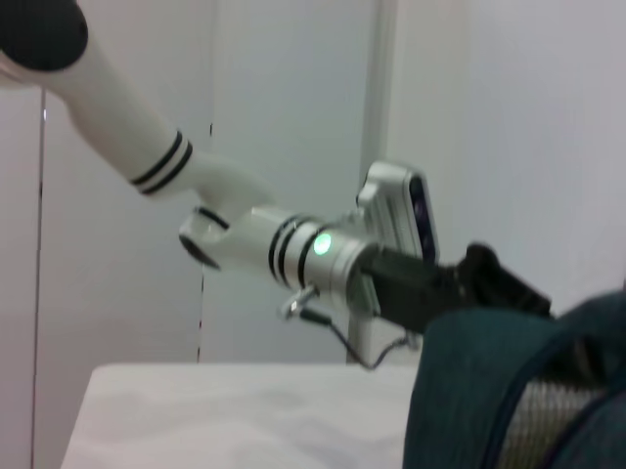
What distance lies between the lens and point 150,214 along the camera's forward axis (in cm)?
141.8

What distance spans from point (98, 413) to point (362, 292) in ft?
1.085

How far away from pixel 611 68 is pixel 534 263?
261mm

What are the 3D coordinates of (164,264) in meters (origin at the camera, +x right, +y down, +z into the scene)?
(-0.374, 0.067, 1.435)

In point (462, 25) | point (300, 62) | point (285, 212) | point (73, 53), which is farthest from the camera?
point (300, 62)

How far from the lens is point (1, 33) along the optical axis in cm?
39.7

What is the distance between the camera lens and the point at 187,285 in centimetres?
144.1

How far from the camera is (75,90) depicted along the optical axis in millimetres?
437

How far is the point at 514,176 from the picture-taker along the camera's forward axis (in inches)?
33.35

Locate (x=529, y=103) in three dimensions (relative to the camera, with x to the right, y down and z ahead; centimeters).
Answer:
(28.9, -18.4, 82.3)

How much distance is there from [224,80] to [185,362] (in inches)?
27.04

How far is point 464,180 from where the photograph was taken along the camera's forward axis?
0.980 meters

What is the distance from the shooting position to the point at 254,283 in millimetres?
1444

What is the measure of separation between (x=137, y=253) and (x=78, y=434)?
92.4cm

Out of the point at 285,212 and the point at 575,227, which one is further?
the point at 575,227

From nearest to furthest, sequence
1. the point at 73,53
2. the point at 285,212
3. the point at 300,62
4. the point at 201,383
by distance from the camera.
1. the point at 73,53
2. the point at 285,212
3. the point at 201,383
4. the point at 300,62

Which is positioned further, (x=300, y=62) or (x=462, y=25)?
(x=300, y=62)

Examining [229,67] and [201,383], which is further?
[229,67]

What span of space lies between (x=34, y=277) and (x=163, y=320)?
32.6cm

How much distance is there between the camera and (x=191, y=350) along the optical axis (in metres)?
1.463

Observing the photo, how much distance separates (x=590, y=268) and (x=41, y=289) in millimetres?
1242

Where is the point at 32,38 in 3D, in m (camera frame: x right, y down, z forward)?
(-0.193, -0.134, 0.403)

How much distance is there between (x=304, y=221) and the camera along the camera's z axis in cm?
48.9
